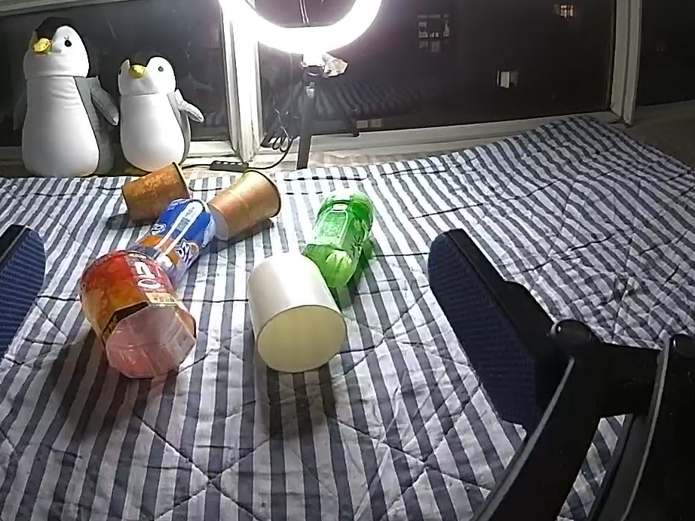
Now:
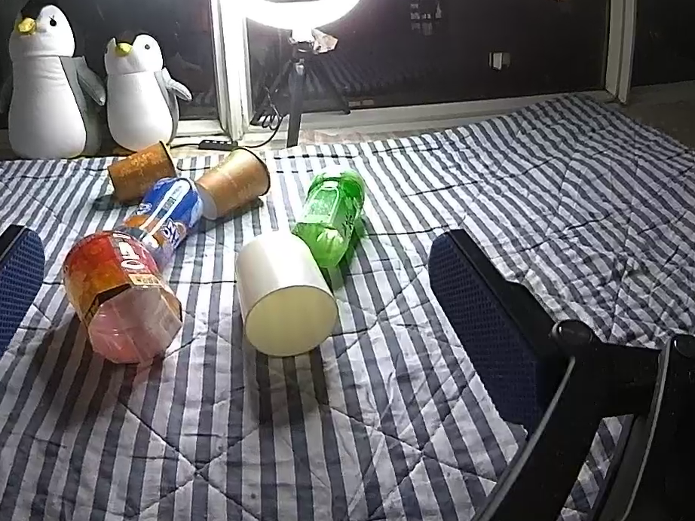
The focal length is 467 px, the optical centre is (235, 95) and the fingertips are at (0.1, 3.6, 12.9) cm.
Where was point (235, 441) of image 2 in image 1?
[247, 452]
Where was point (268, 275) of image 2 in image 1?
[279, 294]
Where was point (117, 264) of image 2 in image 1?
[133, 283]
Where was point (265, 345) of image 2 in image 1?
[276, 362]
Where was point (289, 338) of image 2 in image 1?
[298, 355]
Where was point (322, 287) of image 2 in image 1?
[331, 306]
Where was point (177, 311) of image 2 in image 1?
[191, 328]
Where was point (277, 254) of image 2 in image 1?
[288, 274]
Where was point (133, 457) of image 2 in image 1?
[148, 467]
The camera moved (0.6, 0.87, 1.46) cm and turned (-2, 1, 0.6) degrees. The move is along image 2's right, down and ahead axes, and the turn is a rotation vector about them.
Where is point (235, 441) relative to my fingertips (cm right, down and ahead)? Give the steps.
In image 1: (247, 452)
Lens distortion: too large to triangulate
Estimated depth: about 25.2 cm
Right of the camera: about 0.0 cm
Down from the camera: about 23.4 cm
Offset = (right, down, depth) - fingertips = (0.0, 23.4, 25.2) - (0.1, 3.6, 12.9) = (-0.1, 19.8, 12.3) cm
Between the fingers? no
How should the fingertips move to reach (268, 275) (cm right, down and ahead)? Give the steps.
In image 1: (279, 294)
Lens distortion: too large to triangulate
Estimated depth: about 33.9 cm
Right of the camera: about 2.6 cm
Down from the camera: about 13.8 cm
Offset = (right, down, depth) - fingertips = (2.6, 13.8, 33.9) - (0.1, 3.6, 12.9) = (2.5, 10.2, 21.0) cm
Between the fingers? no
